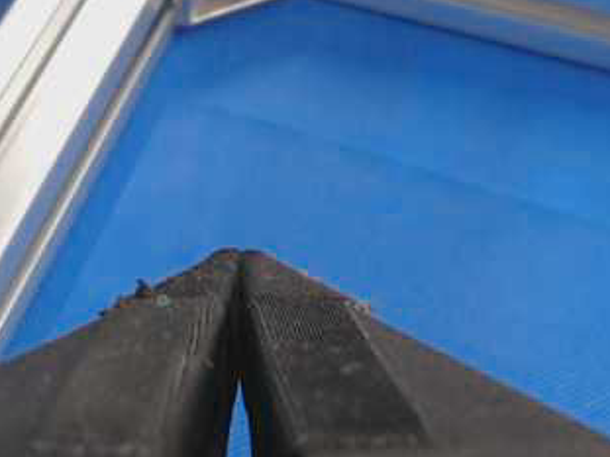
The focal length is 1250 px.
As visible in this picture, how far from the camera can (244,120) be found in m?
0.32

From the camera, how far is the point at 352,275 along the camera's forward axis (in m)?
0.29

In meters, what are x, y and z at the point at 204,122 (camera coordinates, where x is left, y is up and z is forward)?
(0.025, 0.027, 0.315)

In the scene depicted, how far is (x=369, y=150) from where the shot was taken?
0.31 meters

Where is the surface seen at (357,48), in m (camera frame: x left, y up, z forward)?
(-0.014, 0.049, 0.338)

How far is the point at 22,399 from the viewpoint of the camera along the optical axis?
0.283 feet

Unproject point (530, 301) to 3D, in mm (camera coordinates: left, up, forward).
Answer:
(-51, -17, 289)

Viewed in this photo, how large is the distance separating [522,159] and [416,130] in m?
0.03

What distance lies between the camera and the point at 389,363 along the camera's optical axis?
9.9 centimetres

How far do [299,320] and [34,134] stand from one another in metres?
0.17

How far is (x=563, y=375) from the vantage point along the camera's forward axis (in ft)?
0.91

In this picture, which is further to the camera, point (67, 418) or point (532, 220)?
point (532, 220)

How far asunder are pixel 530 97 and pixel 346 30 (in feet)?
0.17

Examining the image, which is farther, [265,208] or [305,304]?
[265,208]

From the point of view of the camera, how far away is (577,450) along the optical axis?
7.6cm

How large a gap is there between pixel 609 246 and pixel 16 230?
14.0 cm

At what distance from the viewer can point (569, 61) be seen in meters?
0.34

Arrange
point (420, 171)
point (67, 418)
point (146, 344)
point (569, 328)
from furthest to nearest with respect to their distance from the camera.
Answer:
point (420, 171) > point (569, 328) > point (146, 344) > point (67, 418)

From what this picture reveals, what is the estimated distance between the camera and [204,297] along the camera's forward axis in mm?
129

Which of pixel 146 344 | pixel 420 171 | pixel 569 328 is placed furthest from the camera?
pixel 420 171

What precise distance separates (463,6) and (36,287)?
139 millimetres

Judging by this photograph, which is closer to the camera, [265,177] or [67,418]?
[67,418]
